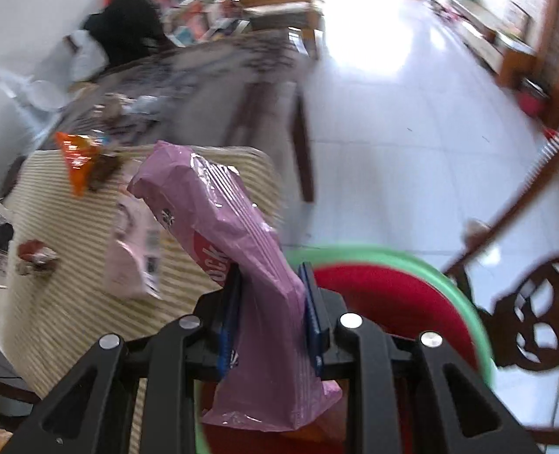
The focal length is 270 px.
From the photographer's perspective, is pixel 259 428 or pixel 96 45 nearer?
pixel 259 428

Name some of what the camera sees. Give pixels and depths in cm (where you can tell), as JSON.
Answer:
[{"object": "orange snack bag", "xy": [76, 156], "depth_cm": 33.6}, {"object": "small red scrap", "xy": [36, 254]}, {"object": "pink plastic wrapper", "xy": [229, 244], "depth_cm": 9.7}, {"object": "pale pink wrapper", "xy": [133, 252], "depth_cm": 25.9}]

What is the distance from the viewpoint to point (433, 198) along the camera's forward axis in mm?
1089

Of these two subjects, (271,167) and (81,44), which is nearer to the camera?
(271,167)

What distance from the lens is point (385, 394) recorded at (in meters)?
0.051

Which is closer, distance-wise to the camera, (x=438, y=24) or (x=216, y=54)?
(x=216, y=54)

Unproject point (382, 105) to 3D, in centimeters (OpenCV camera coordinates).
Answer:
(63.8, -72.7, 143.6)

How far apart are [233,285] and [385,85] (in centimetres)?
188.6

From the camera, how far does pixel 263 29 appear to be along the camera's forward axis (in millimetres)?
1640

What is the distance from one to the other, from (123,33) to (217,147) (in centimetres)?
85.1

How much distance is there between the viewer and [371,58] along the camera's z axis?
173.4cm

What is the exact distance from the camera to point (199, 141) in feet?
1.242

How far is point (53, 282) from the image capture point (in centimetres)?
29.7

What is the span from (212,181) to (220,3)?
6.174 ft

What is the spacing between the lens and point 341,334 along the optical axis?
0.076 m

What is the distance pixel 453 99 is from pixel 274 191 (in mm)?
1761

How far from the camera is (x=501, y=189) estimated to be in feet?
3.376

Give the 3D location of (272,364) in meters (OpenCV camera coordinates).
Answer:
(-0.003, 0.054, 0.096)
